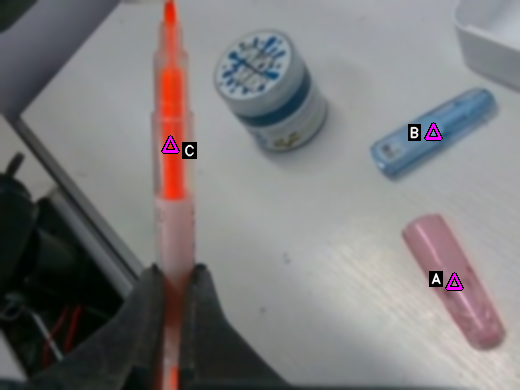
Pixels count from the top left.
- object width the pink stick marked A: 2.6 cm.
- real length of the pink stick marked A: 8.6 cm.
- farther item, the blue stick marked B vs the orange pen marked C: The blue stick.
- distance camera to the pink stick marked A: 32.7 cm.
